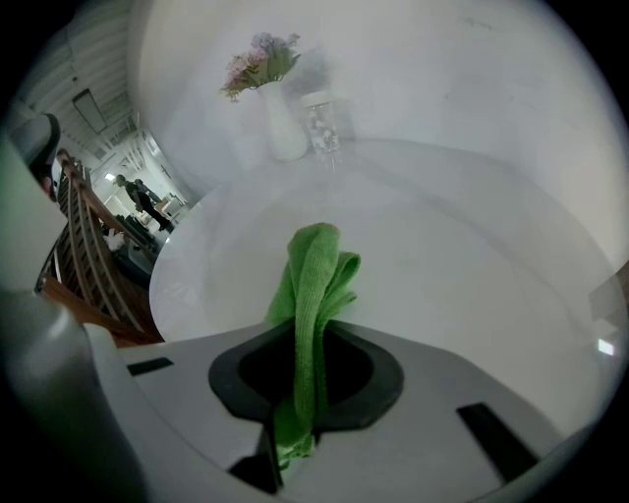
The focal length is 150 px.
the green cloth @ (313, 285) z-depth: 96 millimeters
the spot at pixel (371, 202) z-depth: 184 millimeters
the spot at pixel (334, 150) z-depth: 340 millimeters
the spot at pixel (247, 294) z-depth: 148 millimeters
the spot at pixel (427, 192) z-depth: 172 millimeters
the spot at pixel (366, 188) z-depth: 208 millimeters
